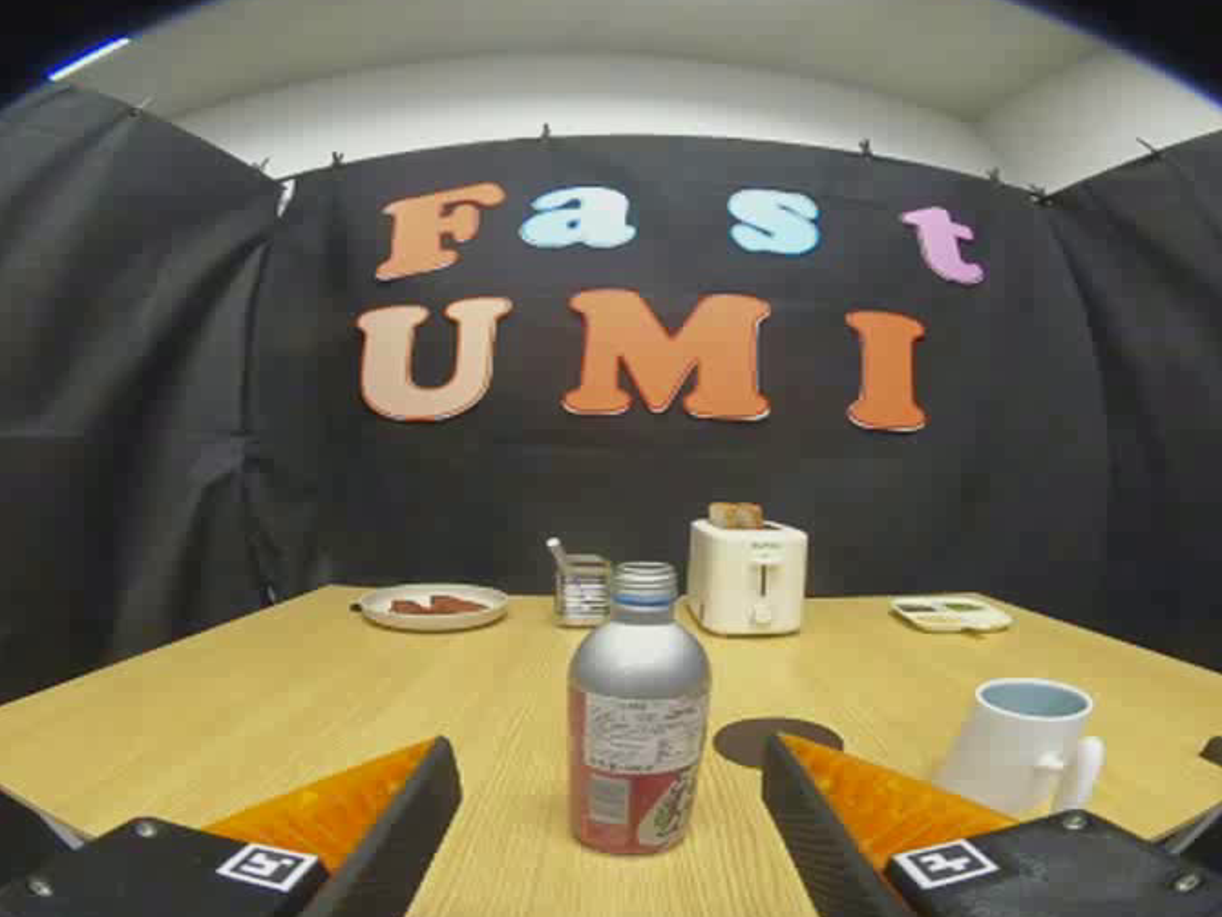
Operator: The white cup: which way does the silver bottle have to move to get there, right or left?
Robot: right
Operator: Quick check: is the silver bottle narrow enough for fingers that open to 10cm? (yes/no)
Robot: yes
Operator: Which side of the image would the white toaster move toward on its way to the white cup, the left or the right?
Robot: right
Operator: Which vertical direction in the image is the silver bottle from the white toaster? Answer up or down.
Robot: down
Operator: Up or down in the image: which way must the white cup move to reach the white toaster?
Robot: up
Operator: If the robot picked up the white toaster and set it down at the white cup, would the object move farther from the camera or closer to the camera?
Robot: closer
